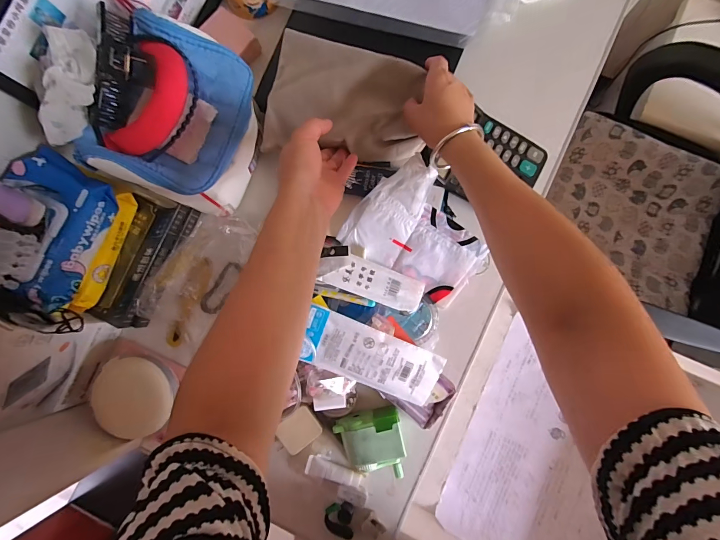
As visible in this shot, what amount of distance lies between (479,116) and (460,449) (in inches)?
21.02

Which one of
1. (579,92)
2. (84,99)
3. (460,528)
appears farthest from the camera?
(460,528)

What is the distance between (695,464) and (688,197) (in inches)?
36.11

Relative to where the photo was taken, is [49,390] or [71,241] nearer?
[71,241]

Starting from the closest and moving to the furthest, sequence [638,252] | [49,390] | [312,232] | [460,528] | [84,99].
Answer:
[312,232]
[84,99]
[49,390]
[460,528]
[638,252]

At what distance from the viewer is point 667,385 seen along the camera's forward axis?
0.693 ft

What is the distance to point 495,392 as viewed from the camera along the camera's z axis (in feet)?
1.981

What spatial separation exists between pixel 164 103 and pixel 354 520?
0.561 meters

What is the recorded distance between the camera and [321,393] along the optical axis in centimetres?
43.2

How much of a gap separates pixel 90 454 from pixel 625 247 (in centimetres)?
110.5

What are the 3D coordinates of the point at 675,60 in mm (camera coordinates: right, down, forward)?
(660, -438, 724)

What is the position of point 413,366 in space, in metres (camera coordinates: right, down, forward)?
(0.069, 0.125, 0.449)

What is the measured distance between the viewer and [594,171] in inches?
33.25

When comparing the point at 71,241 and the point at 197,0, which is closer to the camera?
the point at 71,241

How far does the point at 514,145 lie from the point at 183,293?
0.515 meters

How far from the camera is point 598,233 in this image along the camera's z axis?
0.833 m

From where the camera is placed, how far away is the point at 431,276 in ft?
1.558

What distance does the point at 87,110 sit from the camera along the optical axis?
382mm

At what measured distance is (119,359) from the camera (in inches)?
18.44

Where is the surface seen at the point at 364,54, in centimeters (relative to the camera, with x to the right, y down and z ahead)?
(0.5, -26.3, 42.2)

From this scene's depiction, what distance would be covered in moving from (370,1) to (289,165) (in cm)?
31.7

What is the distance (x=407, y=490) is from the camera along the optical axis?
18.50 inches

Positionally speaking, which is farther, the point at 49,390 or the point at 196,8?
the point at 196,8
